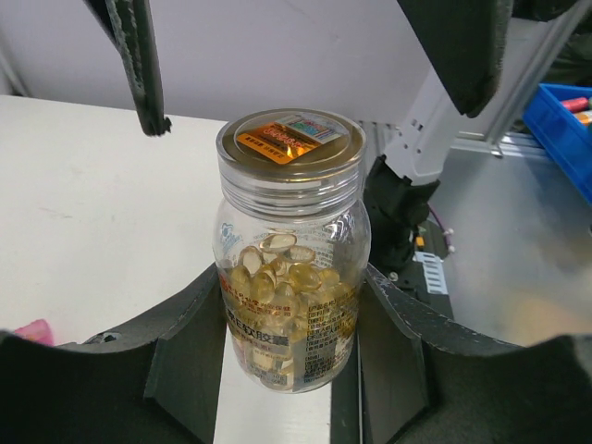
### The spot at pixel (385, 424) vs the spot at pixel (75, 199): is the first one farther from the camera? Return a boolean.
false

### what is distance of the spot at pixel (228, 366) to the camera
43.1cm

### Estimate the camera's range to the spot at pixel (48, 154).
63.9cm

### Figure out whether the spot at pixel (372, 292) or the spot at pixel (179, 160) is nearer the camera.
the spot at pixel (372, 292)

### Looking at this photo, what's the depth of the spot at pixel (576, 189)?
69.7cm

